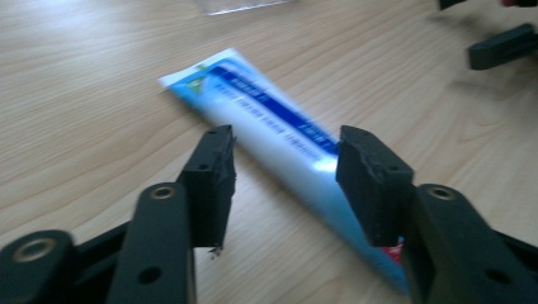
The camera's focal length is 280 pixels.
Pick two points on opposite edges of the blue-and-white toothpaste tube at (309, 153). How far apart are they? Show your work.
True size ≈ 3.5 cm
Opposite edges: (284, 183), (326, 134)
Apparent size = √((326 − 284)² + (183 − 134)²) = 65 px
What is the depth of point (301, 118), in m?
0.15
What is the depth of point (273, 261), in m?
0.14
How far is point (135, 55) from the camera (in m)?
0.20
